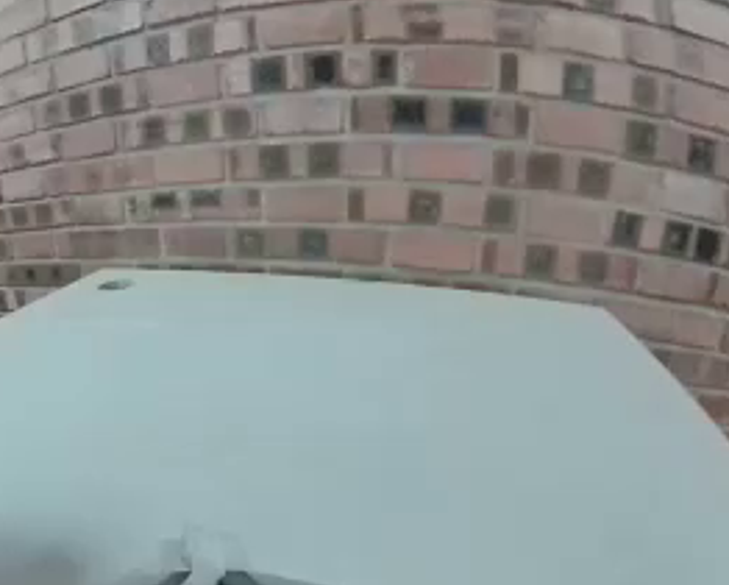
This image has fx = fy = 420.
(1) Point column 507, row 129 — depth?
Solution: Point column 507, row 129 has a depth from the camera of 57.4 cm.
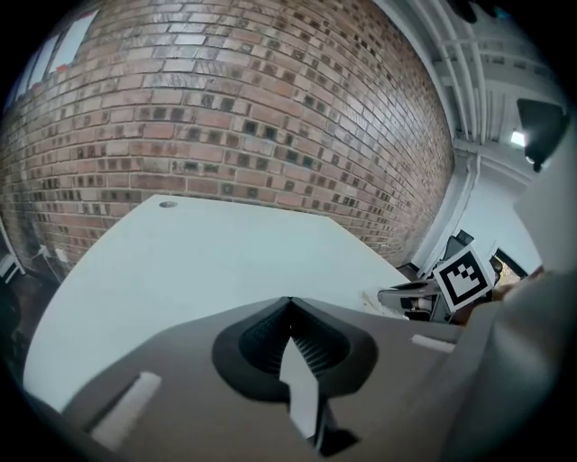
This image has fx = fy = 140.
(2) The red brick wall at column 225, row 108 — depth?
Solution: The red brick wall at column 225, row 108 has a depth from the camera of 34.5 cm.
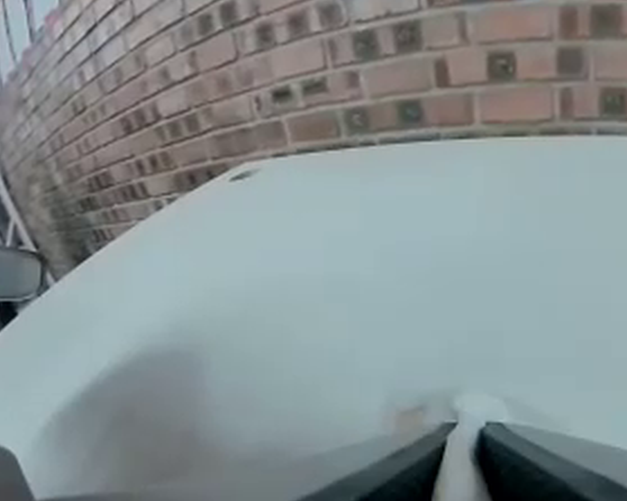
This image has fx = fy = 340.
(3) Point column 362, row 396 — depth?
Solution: Point column 362, row 396 has a depth from the camera of 14.8 cm.
